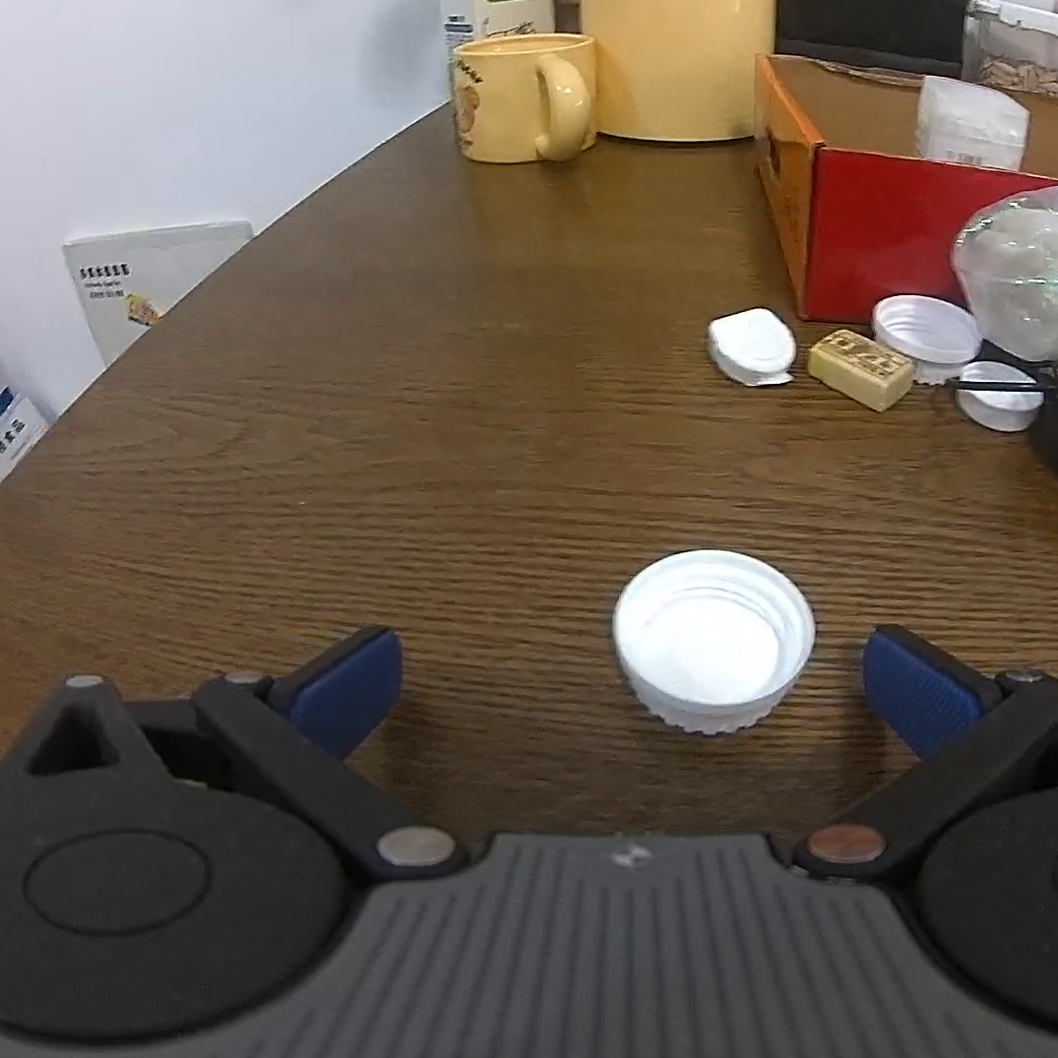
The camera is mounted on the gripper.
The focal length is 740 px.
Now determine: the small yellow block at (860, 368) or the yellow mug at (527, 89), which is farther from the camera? yellow mug
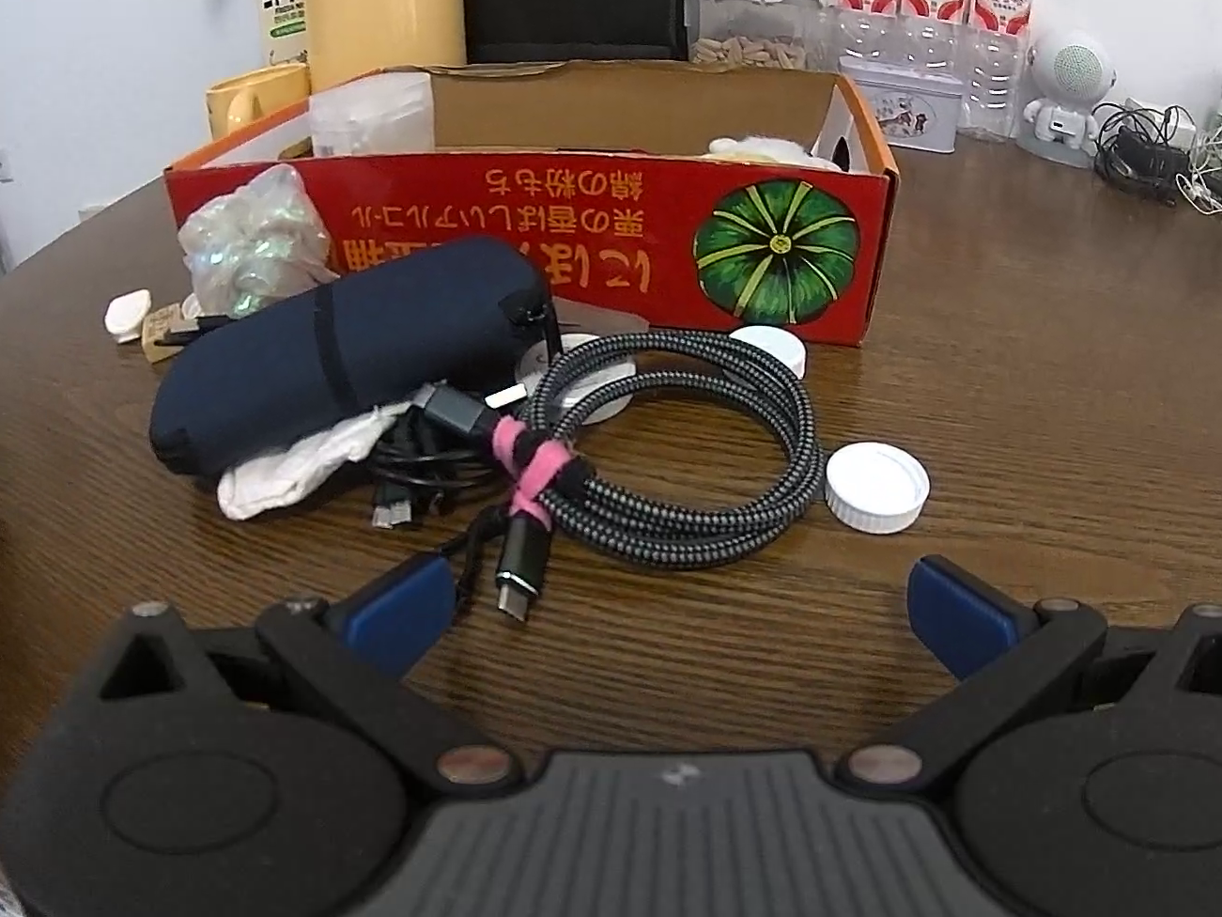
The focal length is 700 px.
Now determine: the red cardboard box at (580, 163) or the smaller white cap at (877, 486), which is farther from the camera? red cardboard box
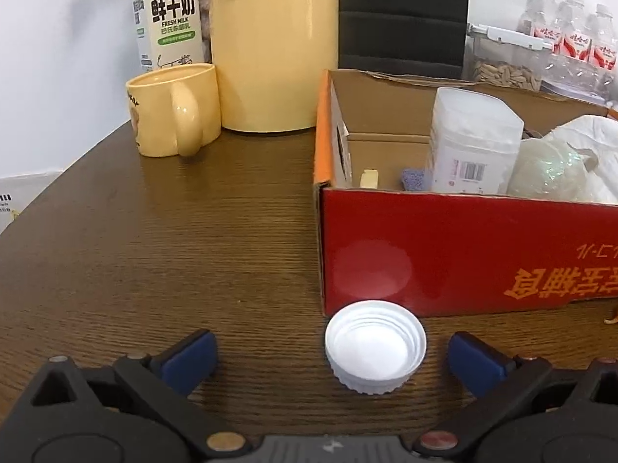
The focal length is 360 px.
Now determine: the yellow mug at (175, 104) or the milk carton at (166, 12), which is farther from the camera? milk carton
